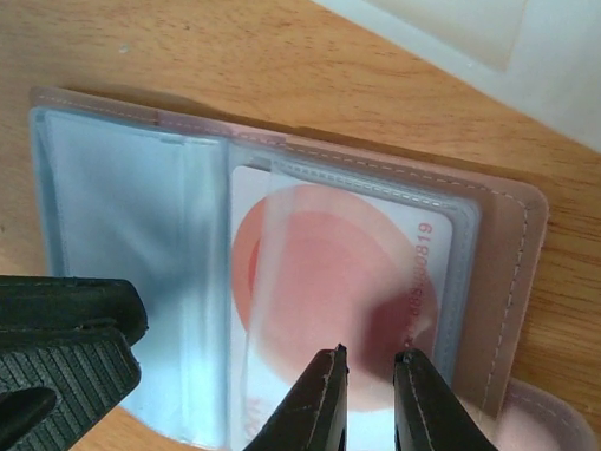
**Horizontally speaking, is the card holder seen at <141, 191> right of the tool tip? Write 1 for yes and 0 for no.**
0

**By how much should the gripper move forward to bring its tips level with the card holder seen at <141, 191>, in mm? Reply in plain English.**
Only counting the approach direction, the card holder seen at <141, 191> is forward of the fingertip plane by 44mm.

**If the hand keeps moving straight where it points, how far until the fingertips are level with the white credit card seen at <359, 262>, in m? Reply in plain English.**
In the gripper's forward direction, the gap from the tips to the white credit card seen at <359, 262> measures 0.012m.

